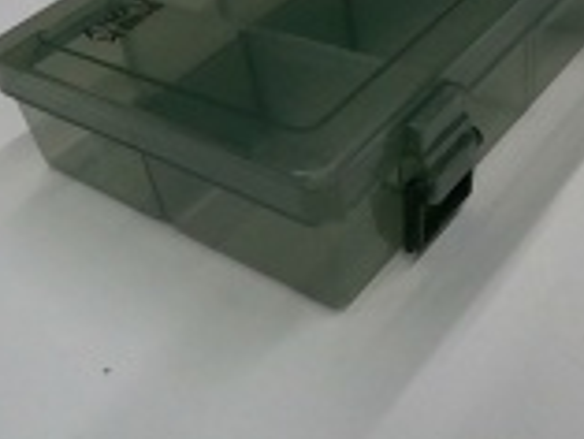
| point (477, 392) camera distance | 7.2 inches |
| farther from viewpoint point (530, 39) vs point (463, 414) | Point (530, 39) |
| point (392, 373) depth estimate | 7.5 inches |
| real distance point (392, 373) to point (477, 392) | 0.8 inches |
